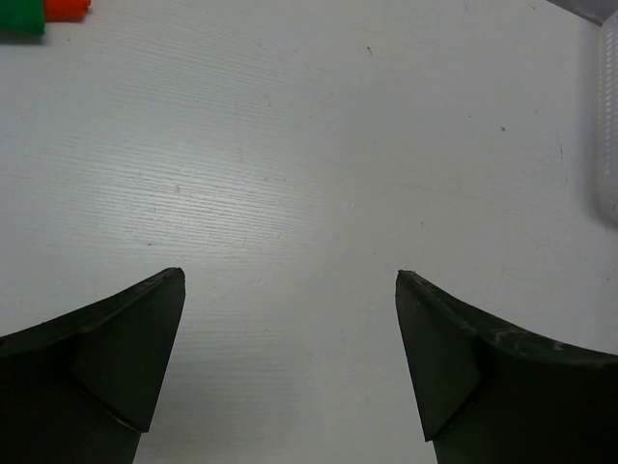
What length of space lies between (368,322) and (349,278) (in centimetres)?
4.8

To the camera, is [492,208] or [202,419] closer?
[202,419]

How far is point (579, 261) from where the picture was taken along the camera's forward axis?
507 mm

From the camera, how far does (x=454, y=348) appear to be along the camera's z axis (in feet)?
0.298

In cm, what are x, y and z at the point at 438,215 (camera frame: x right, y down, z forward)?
(15.4, -2.3, 42.4)

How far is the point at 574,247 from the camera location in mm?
506

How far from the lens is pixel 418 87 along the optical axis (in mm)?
435

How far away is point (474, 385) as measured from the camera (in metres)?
0.080

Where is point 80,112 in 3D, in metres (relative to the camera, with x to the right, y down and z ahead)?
(-0.177, -0.098, 0.300)

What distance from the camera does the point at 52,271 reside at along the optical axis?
0.925 feet

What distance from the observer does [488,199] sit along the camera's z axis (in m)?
0.456

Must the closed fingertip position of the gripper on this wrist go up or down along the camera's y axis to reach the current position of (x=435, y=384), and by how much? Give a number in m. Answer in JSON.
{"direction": "down", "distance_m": 0.024}

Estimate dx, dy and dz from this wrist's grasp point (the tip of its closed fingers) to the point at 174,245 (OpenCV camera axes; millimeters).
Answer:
(-101, -9, 167)

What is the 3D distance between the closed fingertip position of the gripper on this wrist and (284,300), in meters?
0.202

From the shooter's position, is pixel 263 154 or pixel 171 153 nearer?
pixel 171 153

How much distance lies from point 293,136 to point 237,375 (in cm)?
22.5

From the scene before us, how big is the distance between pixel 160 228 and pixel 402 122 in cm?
27.9

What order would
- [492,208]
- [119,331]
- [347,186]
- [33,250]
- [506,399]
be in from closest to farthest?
1. [506,399]
2. [119,331]
3. [33,250]
4. [347,186]
5. [492,208]

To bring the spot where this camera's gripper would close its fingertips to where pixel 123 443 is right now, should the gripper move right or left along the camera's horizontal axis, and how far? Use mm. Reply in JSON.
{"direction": "left", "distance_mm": 43}

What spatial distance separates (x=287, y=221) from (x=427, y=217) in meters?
0.164

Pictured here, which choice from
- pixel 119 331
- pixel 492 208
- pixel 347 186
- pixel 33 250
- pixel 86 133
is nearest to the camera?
pixel 119 331

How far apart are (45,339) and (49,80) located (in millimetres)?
297

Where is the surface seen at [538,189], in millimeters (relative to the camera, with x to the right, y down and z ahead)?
(310, -60, 492)

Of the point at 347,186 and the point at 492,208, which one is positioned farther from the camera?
the point at 492,208

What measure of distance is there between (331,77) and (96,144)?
23.4 cm

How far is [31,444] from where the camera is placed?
2.80 inches

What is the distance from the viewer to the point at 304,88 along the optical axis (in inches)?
14.90
